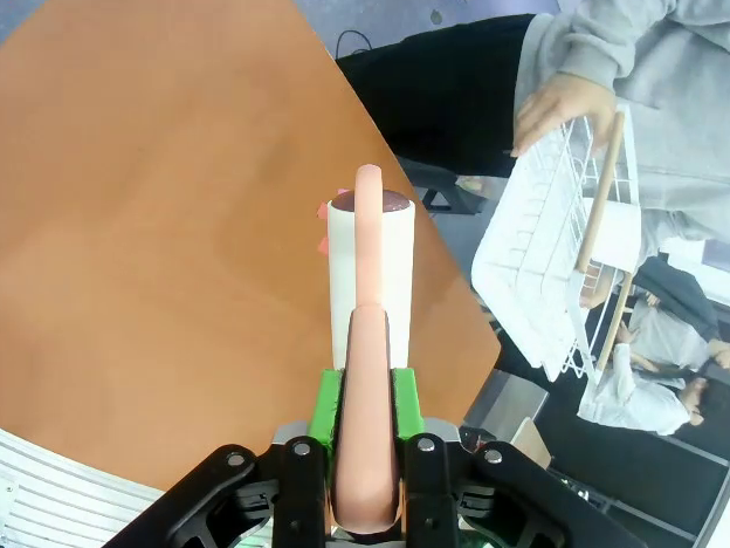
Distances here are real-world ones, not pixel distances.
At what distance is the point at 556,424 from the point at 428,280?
418.9 centimetres

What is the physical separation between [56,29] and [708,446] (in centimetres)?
510.7

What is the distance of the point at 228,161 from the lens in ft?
1.448

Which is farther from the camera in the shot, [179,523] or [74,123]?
[74,123]

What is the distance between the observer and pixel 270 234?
50.9 centimetres

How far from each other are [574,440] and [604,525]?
4.728 m

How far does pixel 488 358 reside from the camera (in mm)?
1073

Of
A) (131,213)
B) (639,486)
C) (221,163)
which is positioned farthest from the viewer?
(639,486)

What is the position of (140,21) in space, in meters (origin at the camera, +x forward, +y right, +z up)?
(0.323, -0.218, 0.248)

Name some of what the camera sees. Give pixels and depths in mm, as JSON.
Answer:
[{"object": "lint roller", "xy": [369, 269], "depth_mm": 166}]

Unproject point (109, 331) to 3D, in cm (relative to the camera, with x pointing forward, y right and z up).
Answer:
(39.1, -27.1, -6.0)

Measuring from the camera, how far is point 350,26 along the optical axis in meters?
1.421

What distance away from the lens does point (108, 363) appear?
1.304 ft

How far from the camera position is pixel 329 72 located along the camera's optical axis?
498 millimetres

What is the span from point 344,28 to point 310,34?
1.130 m

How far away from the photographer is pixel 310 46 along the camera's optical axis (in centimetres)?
46.8

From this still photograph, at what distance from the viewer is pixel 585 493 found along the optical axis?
352.7 cm

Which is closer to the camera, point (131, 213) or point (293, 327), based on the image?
point (131, 213)
